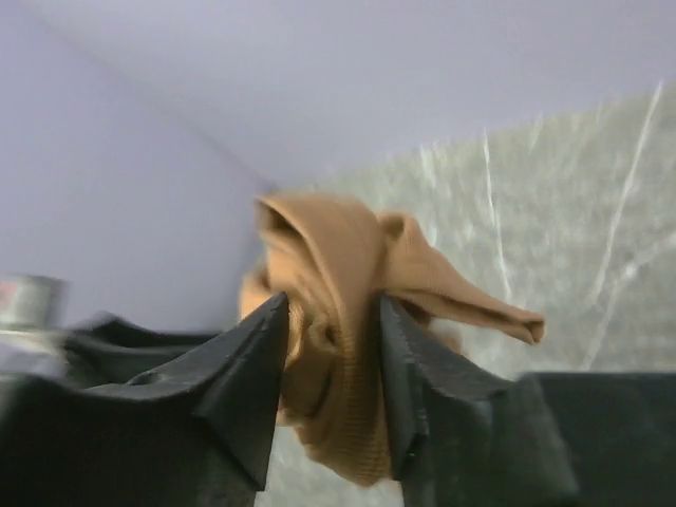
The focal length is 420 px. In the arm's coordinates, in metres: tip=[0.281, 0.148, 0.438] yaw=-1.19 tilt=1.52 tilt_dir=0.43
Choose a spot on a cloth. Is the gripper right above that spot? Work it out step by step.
Cloth: at (334, 252)
Where the gripper would land: (331, 303)
Error right in the image ≈ 0.013 m
Error up in the image ≈ 0.009 m
Image right, in the arm's axes = (cos(yaw), sin(yaw)) = (cos(-1.19), sin(-1.19)) = (0.372, -0.928)
Image up, in the arm's axes = (-sin(yaw), cos(yaw)) = (0.928, 0.372)
Move = error right × image right + error up × image up = 0.013 × (0.372, -0.928) + 0.009 × (0.928, 0.372) = (0.013, -0.009) m
Goal = tip + move = (0.281, 0.148) + (0.013, -0.009) = (0.294, 0.139) m
Length of the move = √(0.013² + (-0.009)²) = 0.016 m
Lined up (within 0.02 m)? 0.016 < 0.02, so yes
